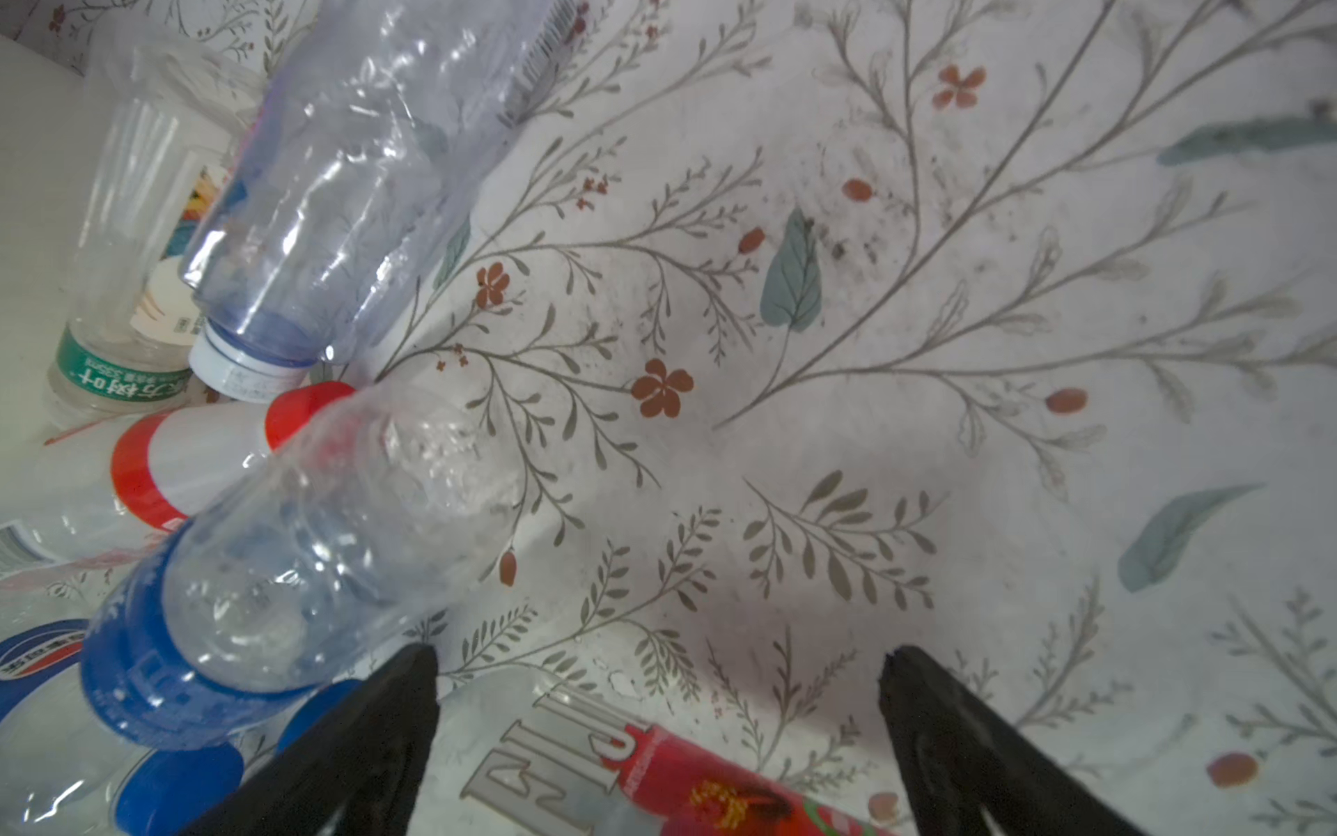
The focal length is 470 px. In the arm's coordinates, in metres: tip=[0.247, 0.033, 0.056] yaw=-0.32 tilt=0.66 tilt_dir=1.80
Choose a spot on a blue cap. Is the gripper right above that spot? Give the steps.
Blue cap: pixel (178, 785)
Going straight down, the gripper lands at: (718, 604)
Error right in the picture ≈ -0.191 m
Error up in the picture ≈ -0.070 m
Picture right, in the arm's axes = (cos(yaw), sin(yaw)) = (cos(-0.32), sin(-0.32)) = (0.949, -0.315)
Picture up, in the arm's axes = (-sin(yaw), cos(yaw)) = (0.315, 0.949)
Move = error right · picture right + error up · picture up = -0.191 · (0.949, -0.315) + (-0.070) · (0.315, 0.949) = (-0.203, -0.006) m
Goal = tip + move = (0.247, 0.033) + (-0.203, -0.006) = (0.044, 0.027) m
Distance to move = √((-0.203)² + (-0.006)²) = 0.203 m
Lined up (within 0.02 m)? 0.203 ≥ 0.02, so no
